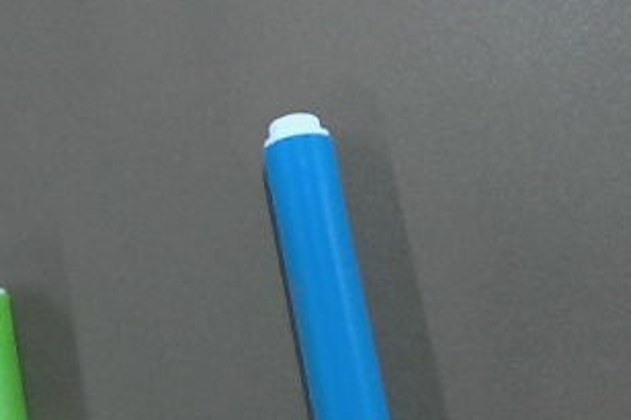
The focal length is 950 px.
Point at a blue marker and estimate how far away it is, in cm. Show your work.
Position in the image: (341, 365)
Endpoints: (305, 363), (373, 349)
Size in the image = sqrt((373 - 305)^2 + (363 - 349)^2) = 69 px
Physical size ≈ 1.5 cm
Depth = focal length * physical size / size in the image = 950 * 1.5 / 69 = 20.7 cm
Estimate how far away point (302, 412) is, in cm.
20.8
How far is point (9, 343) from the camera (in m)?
0.215
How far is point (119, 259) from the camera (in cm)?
22.4
